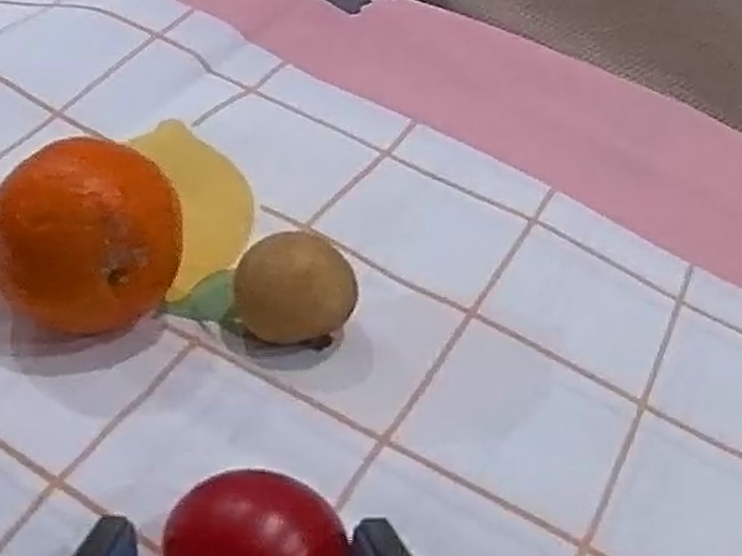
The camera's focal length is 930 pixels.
* **the brown fruit at 291,282 est. width:** 1.1 in
* **larger camera distance the red tomato at 257,550 or the orange at 84,227:** The orange
